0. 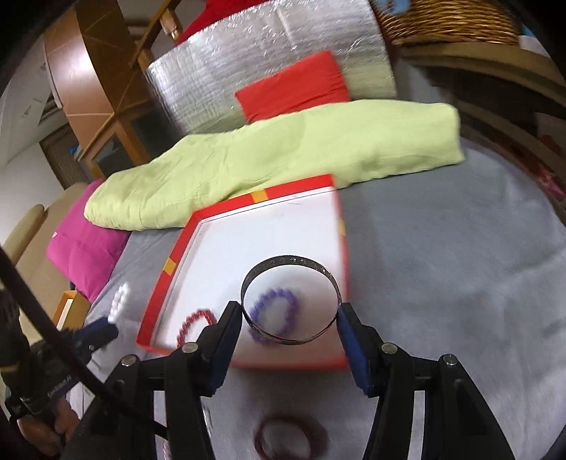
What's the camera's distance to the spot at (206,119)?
81.3 centimeters.
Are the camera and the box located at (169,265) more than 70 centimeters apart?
No.
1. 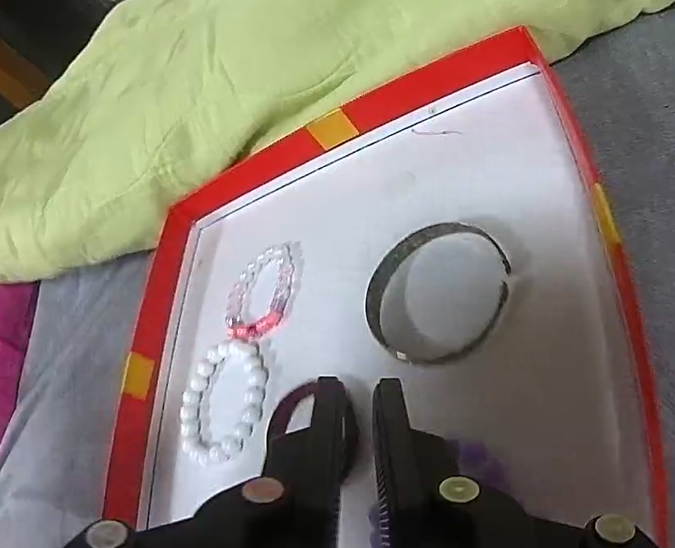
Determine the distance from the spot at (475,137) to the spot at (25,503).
46.5 centimeters.
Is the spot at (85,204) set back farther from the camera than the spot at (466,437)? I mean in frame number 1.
Yes.
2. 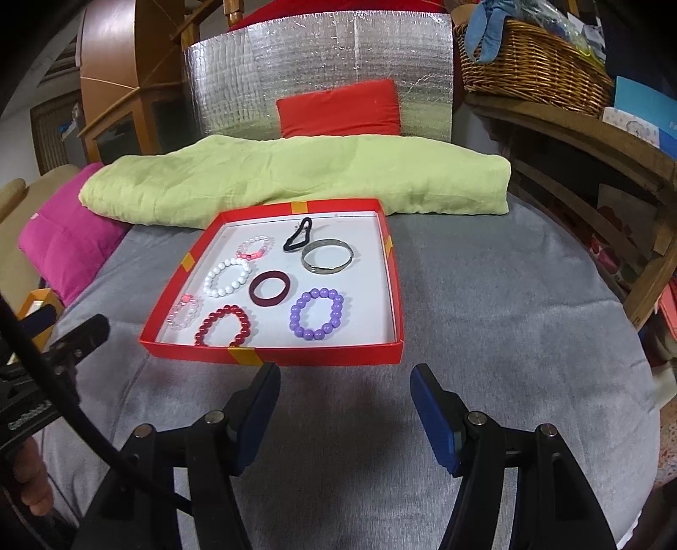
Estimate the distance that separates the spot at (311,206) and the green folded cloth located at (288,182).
5.6 centimeters.
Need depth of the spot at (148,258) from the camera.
37.4 centimeters.
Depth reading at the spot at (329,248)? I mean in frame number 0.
24.6 centimeters.
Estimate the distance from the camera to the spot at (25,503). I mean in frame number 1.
36.3 centimeters.
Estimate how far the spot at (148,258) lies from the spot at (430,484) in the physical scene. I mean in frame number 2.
51.9 centimeters.
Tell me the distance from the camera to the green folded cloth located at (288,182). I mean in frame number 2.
38.2 centimeters.
